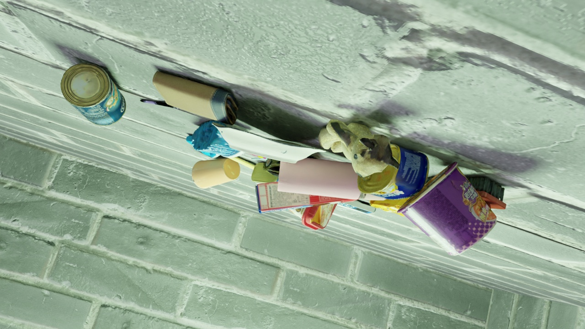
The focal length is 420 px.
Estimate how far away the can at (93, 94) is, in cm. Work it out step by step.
Edges: (68, 68), (119, 119)
Real span across the view ≈ 12.1 cm
Span in the image = √((119 − 68)² + (119 − 68)²) = 72 px
Depth = focal length × real span / span in the image = 420 × 12.1 / 72 = 70.6 cm
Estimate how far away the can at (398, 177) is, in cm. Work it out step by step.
Edges: (357, 177), (427, 177)
Real span across the view ≈ 10.5 cm
Span in the image = 427 − 357 = 70 px
Depth = focal length × real span / span in the image = 420 × 10.5 / 70 = 63.0 cm
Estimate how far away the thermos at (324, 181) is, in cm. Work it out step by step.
Edges: (279, 173), (357, 182)
Real span across the view ≈ 14.2 cm
Span in the image = √((357 − 279)² + (182 − 173)²) = 79 px
Depth = focal length × real span / span in the image = 420 × 14.2 / 79 = 75.5 cm
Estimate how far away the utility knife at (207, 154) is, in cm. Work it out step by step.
Edges: (186, 136), (215, 158)
Real span across the view ≈ 8.8 cm
Span in the image = √((215 − 186)² + (158 − 136)²) = 36 px
Depth = focal length × real span / span in the image = 420 × 8.8 / 36 = 102.7 cm
